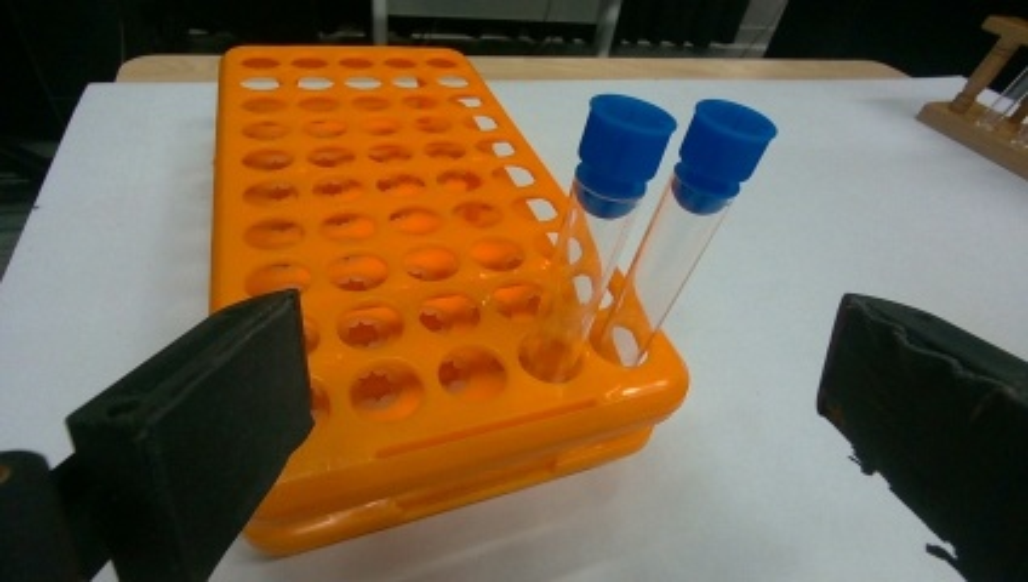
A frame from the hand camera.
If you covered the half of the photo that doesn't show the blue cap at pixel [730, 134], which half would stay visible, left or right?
Right
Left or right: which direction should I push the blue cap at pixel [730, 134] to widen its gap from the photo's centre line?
Right
